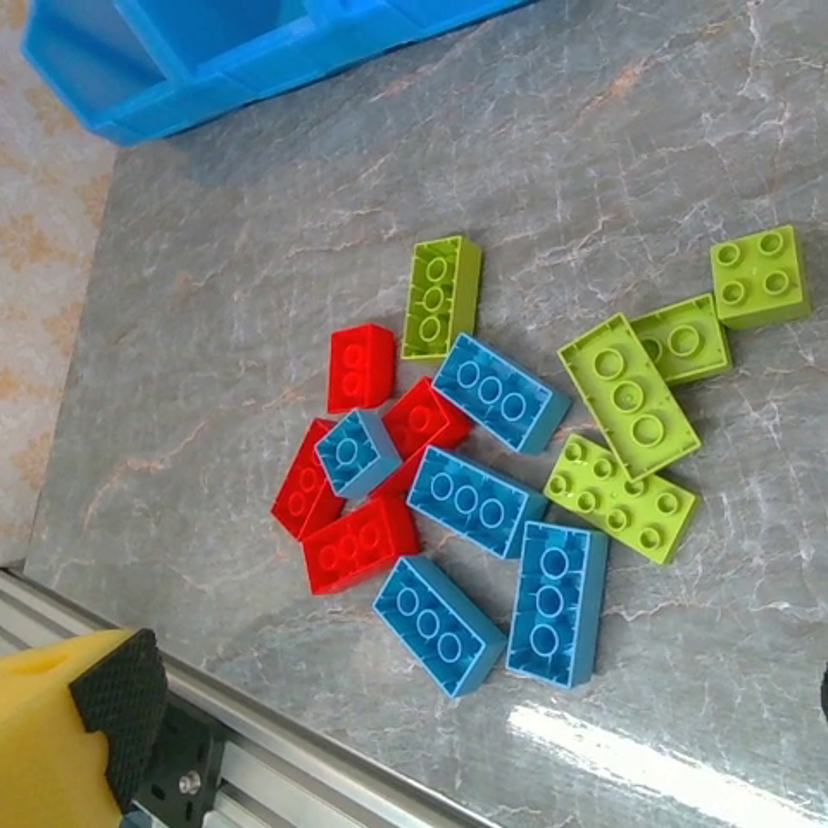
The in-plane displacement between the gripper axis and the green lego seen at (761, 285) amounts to 0.104 m to the right and 0.002 m up.
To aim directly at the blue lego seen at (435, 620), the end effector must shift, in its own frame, down.
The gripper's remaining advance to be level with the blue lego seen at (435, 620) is 0.178 m.
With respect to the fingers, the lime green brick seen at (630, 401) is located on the right.
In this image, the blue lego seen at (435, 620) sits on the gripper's left.
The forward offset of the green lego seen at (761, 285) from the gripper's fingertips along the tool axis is 0.184 m.
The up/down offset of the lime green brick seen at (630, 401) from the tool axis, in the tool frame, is 0.047 m down.
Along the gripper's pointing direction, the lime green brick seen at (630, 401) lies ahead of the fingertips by 0.185 m.
